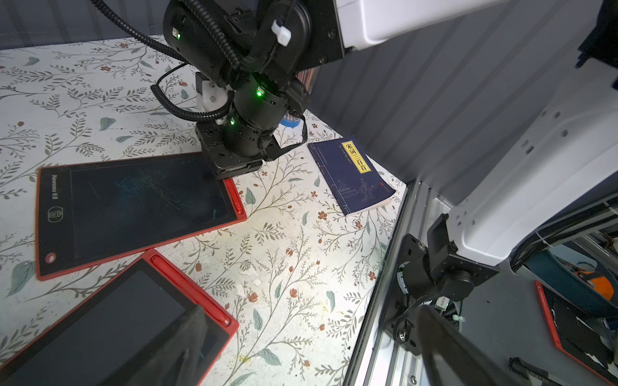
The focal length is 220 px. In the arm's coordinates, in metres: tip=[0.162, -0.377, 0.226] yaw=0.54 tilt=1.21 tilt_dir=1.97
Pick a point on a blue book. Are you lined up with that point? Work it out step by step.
Blue book: at (361, 192)
Going straight down, the gripper lands at: (243, 362)
Offset right in the image ≈ 0.191 m
Offset up in the image ≈ 0.277 m
Image right, in the arm's axes = (cos(yaw), sin(yaw)) = (cos(0.54), sin(0.54)) = (0.858, 0.514)
Image up, in the arm's axes = (-sin(yaw), cos(yaw)) = (-0.514, 0.858)
Move = offset right × image right + offset up × image up = 0.191 × (0.858, 0.514) + 0.277 × (-0.514, 0.858) = (0.021, 0.336) m
Goal = tip + move = (0.162, -0.377) + (0.021, 0.336) = (0.183, -0.041) m
Length of the move = √(0.021² + 0.336²) = 0.337 m
Lined up (within 0.02 m)? 0.337 ≥ 0.02, so no
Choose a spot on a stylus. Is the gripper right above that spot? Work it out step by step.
Stylus: at (168, 271)
Going straight down, the gripper lands at: (243, 362)
Offset right in the image ≈ -0.106 m
Offset up in the image ≈ 0.080 m
Image right, in the arm's axes = (cos(yaw), sin(yaw)) = (cos(0.54), sin(0.54)) = (0.858, 0.514)
Image up, in the arm's axes = (-sin(yaw), cos(yaw)) = (-0.514, 0.858)
Move = offset right × image right + offset up × image up = -0.106 × (0.858, 0.514) + 0.080 × (-0.514, 0.858) = (-0.132, 0.014) m
Goal = tip + move = (0.162, -0.377) + (-0.132, 0.014) = (0.030, -0.363) m
Length of the move = √((-0.132)² + 0.014²) = 0.133 m
Lined up (within 0.02 m)? 0.133 ≥ 0.02, so no
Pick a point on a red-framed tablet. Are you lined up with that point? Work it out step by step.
Red-framed tablet: at (114, 208)
Going straight down, the gripper lands at: (243, 362)
Offset right in the image ≈ -0.195 m
Offset up in the image ≈ 0.146 m
Image right, in the arm's axes = (cos(yaw), sin(yaw)) = (cos(0.54), sin(0.54)) = (0.858, 0.514)
Image up, in the arm's axes = (-sin(yaw), cos(yaw)) = (-0.514, 0.858)
Move = offset right × image right + offset up × image up = -0.195 × (0.858, 0.514) + 0.146 × (-0.514, 0.858) = (-0.242, 0.025) m
Goal = tip + move = (0.162, -0.377) + (-0.242, 0.025) = (-0.080, -0.352) m
Length of the move = √((-0.242)² + 0.025²) = 0.243 m
Lined up (within 0.02 m)? 0.243 ≥ 0.02, so no
